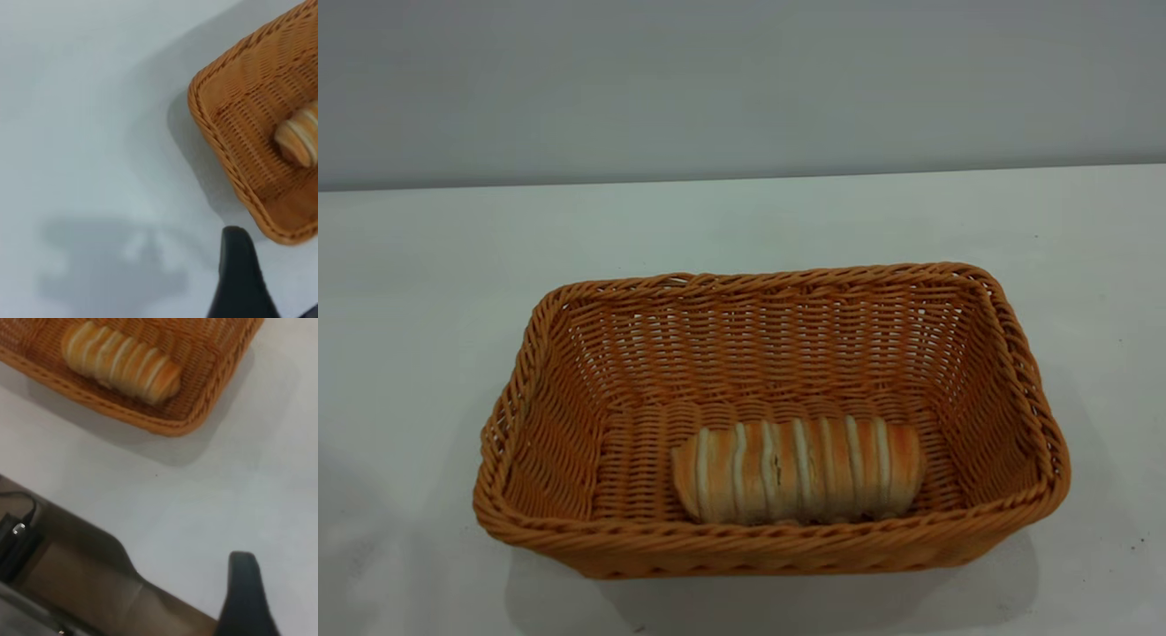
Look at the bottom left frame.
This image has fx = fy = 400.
- Estimate the distance from the camera to the spot at (x=10, y=417).
- 494 mm
- Range to the spot at (x=116, y=621)?
- 1210 mm
- Compare the spot at (x=50, y=571) with the spot at (x=101, y=381): which one is closer to the camera?
- The spot at (x=101, y=381)
- If you measured straight from the spot at (x=10, y=417) to the spot at (x=116, y=621) with a ruler, what would you get?
- 875 mm
- Could you tell me how far apart the spot at (x=50, y=571) and the spot at (x=258, y=554) really are?
- 967 mm
- depth from camera for the spot at (x=116, y=470)
- 469 mm
- Is the spot at (x=34, y=580) or the spot at (x=258, y=554) the nearer one?
- The spot at (x=258, y=554)
- Measure the straight-line distance from the spot at (x=116, y=470) to the spot at (x=34, y=580).
- 920 mm
